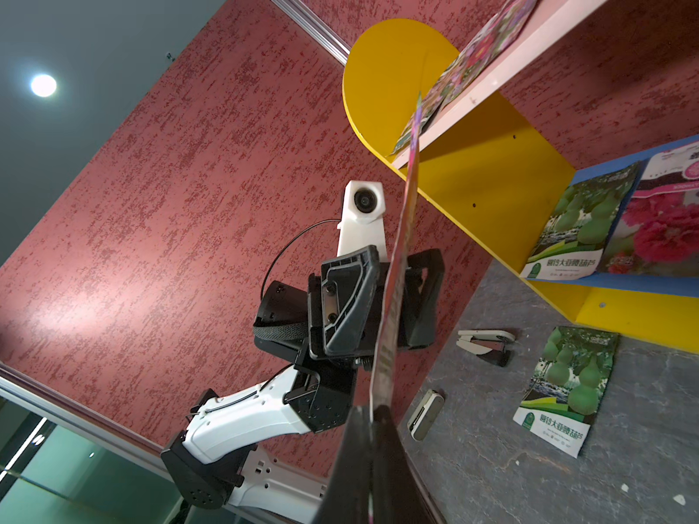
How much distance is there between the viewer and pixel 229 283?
2.454ft

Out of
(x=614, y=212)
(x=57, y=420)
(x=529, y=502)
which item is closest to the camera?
(x=614, y=212)

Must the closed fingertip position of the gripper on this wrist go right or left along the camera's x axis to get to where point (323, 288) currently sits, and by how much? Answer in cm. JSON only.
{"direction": "left", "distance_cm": 2.7}

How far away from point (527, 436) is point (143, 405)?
31.57 inches

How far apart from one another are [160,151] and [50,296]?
0.374 metres

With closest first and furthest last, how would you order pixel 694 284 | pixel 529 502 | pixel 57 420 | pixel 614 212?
pixel 694 284, pixel 614 212, pixel 529 502, pixel 57 420

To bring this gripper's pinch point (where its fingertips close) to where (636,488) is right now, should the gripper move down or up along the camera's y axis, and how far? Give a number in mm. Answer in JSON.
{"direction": "down", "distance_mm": 189}

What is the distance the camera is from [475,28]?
0.521 metres

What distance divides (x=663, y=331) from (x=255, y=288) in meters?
0.761

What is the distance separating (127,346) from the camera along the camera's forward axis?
2.326 ft

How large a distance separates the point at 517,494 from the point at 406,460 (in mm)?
502

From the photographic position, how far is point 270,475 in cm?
45.0

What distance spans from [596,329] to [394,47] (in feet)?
1.658

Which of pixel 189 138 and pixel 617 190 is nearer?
pixel 617 190

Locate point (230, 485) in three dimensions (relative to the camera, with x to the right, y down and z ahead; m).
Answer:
(-0.165, 0.292, 0.429)

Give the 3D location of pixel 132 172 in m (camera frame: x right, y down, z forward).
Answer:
(-0.496, -0.193, 0.706)

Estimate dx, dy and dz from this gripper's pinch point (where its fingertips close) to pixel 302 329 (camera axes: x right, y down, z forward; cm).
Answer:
(-5.4, 1.5, 20.9)

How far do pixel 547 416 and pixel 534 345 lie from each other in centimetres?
12.9

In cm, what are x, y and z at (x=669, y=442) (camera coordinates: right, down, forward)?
(36.0, 18.9, 30.9)

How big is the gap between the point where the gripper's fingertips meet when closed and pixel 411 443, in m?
0.696

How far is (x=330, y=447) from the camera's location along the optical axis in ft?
2.622

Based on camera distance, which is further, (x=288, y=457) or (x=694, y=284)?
(x=288, y=457)

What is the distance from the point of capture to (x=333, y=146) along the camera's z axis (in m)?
0.793

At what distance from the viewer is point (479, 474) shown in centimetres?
49.4

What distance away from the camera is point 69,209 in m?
0.684

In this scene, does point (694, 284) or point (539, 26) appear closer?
point (539, 26)

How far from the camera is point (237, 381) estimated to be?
75.5 centimetres
